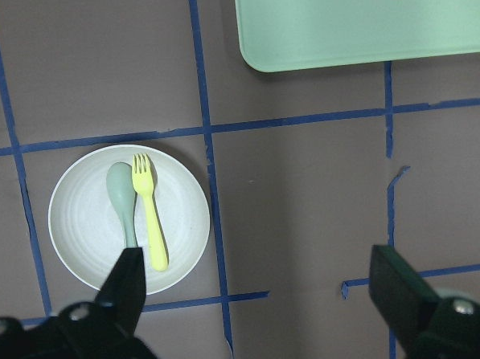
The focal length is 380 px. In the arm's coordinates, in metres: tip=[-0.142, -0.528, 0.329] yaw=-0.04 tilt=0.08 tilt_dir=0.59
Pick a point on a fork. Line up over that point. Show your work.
Fork: at (141, 168)
Where the gripper would land: (227, 155)
Offset right in the picture ≈ -0.107 m
Offset up in the picture ≈ -0.013 m
Picture right, in the arm's axes = (cos(yaw), sin(yaw)) = (cos(-0.04), sin(-0.04)) = (0.999, -0.040)
Picture up, in the arm's axes = (-sin(yaw), cos(yaw)) = (0.040, 0.999)
Move = offset right × picture right + offset up × picture up = -0.107 × (0.999, -0.040) + (-0.013) × (0.040, 0.999) = (-0.107, -0.009) m
Goal = tip + move = (-0.142, -0.528) + (-0.107, -0.009) = (-0.249, -0.537) m
Length of the move = √((-0.107)² + (-0.009)²) = 0.107 m
Lined up before moving (within 0.02 m)? 0.107 ≥ 0.02, so no
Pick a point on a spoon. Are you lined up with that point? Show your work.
Spoon: at (121, 193)
Where the gripper would land: (227, 155)
Offset right in the picture ≈ -0.131 m
Offset up in the picture ≈ -0.044 m
Picture right, in the arm's axes = (cos(yaw), sin(yaw)) = (cos(-0.04), sin(-0.04)) = (0.999, -0.040)
Picture up, in the arm's axes = (-sin(yaw), cos(yaw)) = (0.040, 0.999)
Move = offset right × picture right + offset up × picture up = -0.131 × (0.999, -0.040) + (-0.044) × (0.040, 0.999) = (-0.133, -0.039) m
Goal = tip + move = (-0.142, -0.528) + (-0.133, -0.039) = (-0.275, -0.567) m
Length of the move = √((-0.133)² + (-0.039)²) = 0.139 m
Lined up (within 0.02 m)? 0.139 ≥ 0.02, so no
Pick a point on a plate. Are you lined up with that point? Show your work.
Plate: at (86, 230)
Where the gripper would land: (227, 155)
Offset right in the picture ≈ -0.183 m
Offset up in the picture ≈ -0.094 m
Picture right, in the arm's axes = (cos(yaw), sin(yaw)) = (cos(-0.04), sin(-0.04)) = (0.999, -0.040)
Picture up, in the arm's axes = (-sin(yaw), cos(yaw)) = (0.040, 0.999)
Move = offset right × picture right + offset up × picture up = -0.183 × (0.999, -0.040) + (-0.094) × (0.040, 0.999) = (-0.187, -0.087) m
Goal = tip + move = (-0.142, -0.528) + (-0.187, -0.087) = (-0.329, -0.615) m
Length of the move = √((-0.187)² + (-0.087)²) = 0.206 m
Lined up (within 0.02 m)? 0.206 ≥ 0.02, so no
